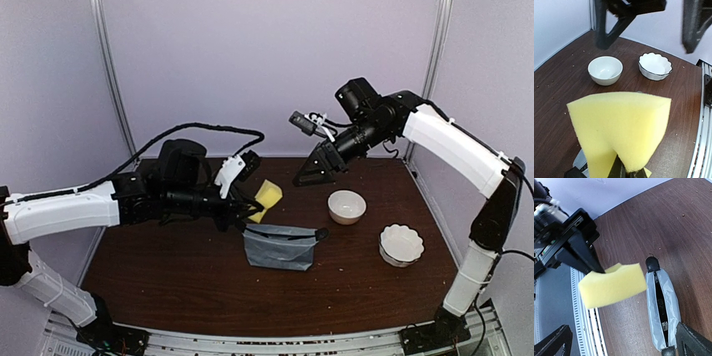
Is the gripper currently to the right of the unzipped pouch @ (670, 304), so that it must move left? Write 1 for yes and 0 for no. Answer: 0
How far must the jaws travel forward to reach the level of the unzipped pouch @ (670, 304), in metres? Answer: 0.140 meters
